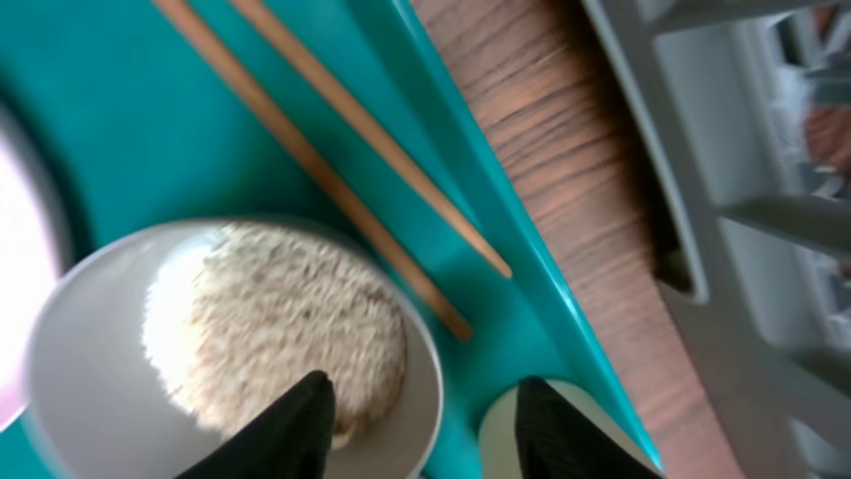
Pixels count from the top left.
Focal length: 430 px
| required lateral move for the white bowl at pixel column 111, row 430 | left |
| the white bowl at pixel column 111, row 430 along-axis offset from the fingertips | 2.9 cm |
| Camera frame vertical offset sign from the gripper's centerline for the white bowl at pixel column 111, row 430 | down |
